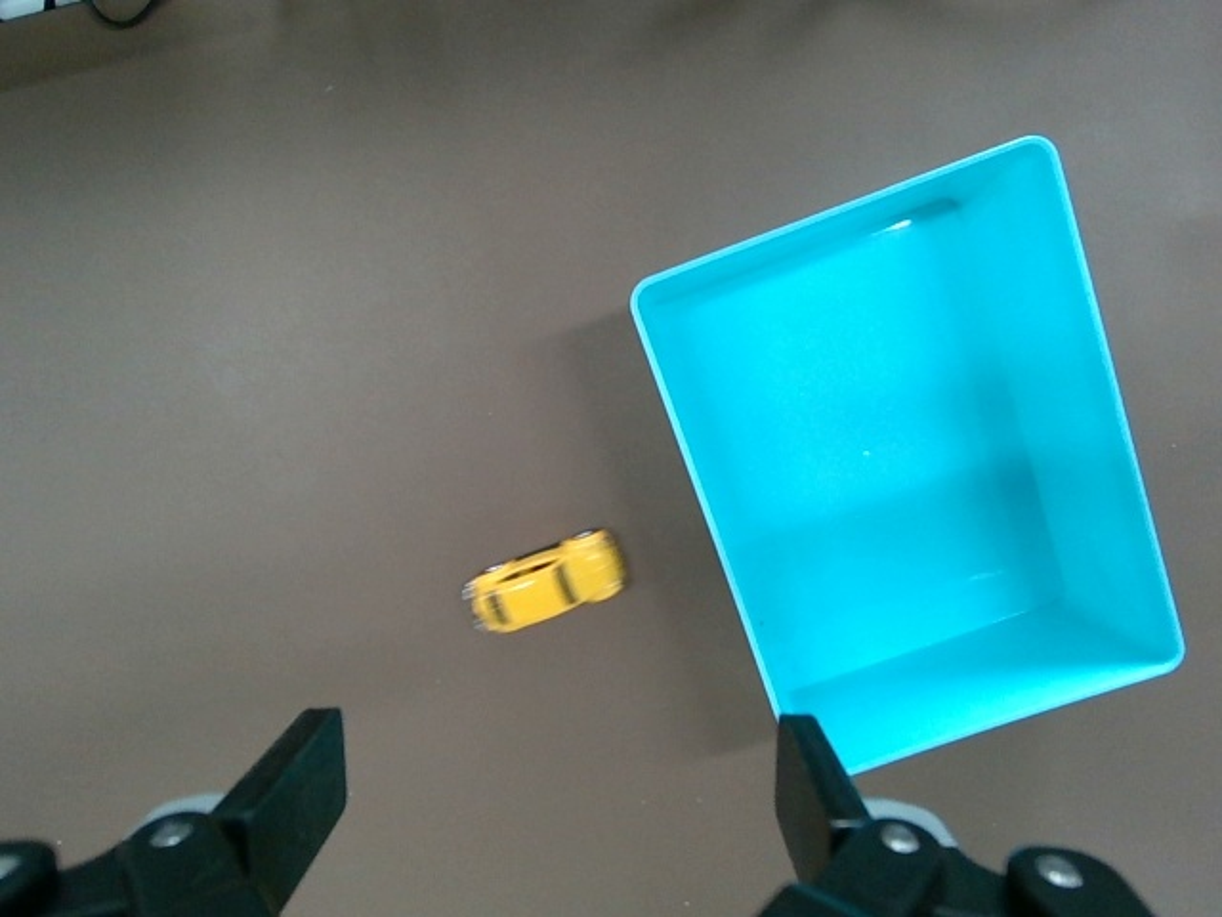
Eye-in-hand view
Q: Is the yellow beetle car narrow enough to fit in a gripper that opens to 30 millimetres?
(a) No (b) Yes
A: a
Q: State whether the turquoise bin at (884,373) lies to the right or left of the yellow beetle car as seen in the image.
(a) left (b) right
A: b
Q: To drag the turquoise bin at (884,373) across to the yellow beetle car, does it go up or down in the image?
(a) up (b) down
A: b
